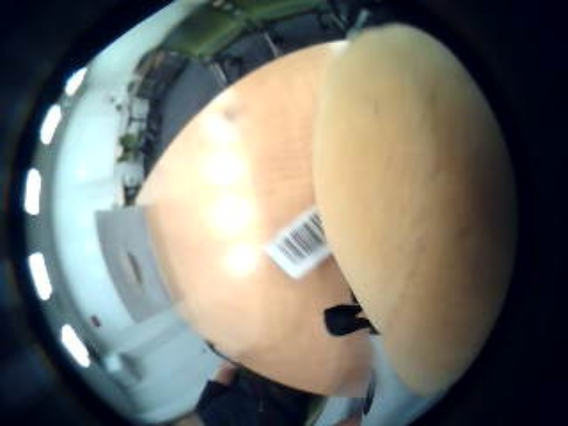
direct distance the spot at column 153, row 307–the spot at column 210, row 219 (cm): 39.9
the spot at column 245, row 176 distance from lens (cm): 13.0
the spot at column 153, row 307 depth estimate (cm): 28.7
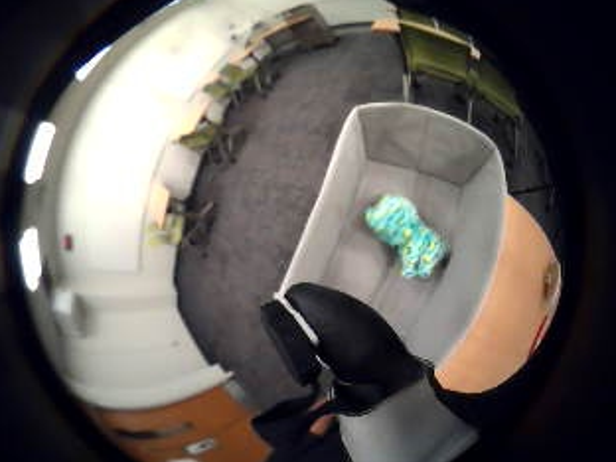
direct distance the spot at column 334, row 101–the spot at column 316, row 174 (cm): 91.9
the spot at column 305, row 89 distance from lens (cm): 149.1
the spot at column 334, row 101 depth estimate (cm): 131.9
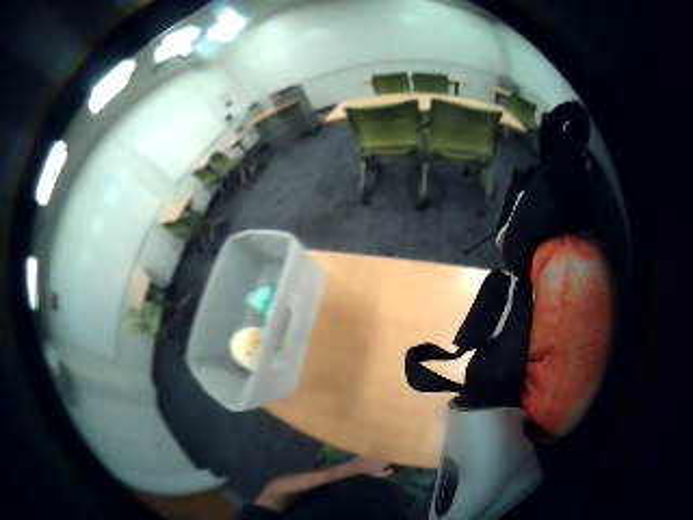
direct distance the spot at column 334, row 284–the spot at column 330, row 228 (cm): 113.1
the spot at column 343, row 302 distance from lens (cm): 40.9
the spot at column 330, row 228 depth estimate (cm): 152.8
